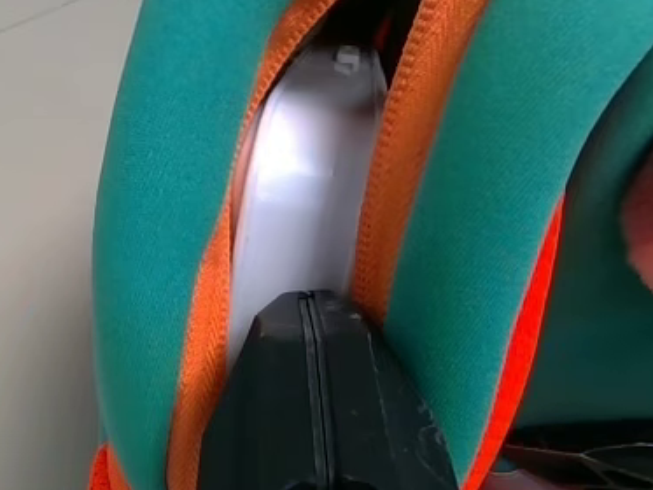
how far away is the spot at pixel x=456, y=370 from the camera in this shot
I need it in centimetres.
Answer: Estimated at 10.8 centimetres.
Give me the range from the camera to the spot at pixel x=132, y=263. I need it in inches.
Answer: Depth: 4.4 inches.
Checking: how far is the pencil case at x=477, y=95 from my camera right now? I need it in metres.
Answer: Close to 0.102 metres.
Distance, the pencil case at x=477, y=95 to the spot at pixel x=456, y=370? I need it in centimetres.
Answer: About 4.1 centimetres, straight-line.
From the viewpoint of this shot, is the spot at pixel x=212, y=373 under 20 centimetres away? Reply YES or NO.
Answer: YES
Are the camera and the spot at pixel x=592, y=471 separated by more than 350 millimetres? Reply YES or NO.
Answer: NO
